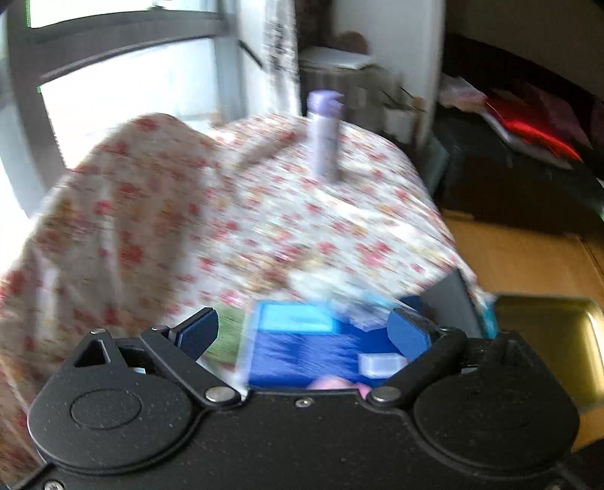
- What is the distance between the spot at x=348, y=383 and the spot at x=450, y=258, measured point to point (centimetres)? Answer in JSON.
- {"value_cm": 28.7}
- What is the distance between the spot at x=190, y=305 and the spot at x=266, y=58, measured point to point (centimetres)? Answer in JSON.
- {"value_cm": 93.1}
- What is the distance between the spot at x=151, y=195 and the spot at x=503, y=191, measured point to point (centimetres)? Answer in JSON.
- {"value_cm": 116.8}
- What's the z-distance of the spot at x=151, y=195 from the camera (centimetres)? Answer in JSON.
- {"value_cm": 37.3}
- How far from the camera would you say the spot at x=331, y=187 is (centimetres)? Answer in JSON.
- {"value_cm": 54.5}
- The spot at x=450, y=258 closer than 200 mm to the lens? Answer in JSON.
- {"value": false}
